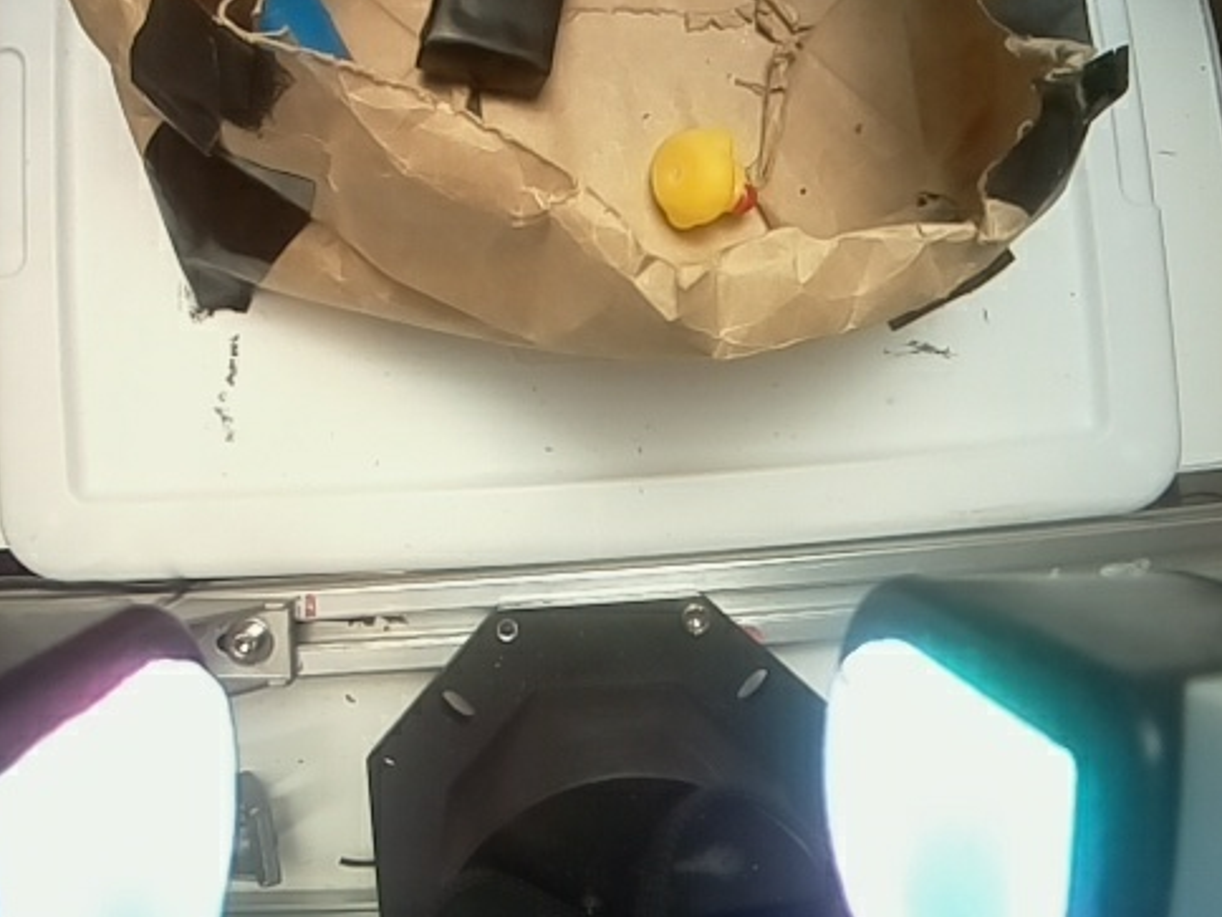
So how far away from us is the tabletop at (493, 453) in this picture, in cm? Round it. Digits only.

30

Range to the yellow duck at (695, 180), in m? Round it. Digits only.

0.28

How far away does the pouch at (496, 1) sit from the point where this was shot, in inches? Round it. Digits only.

11

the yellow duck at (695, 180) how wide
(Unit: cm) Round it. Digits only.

3

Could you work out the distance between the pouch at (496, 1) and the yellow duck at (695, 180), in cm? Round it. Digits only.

9

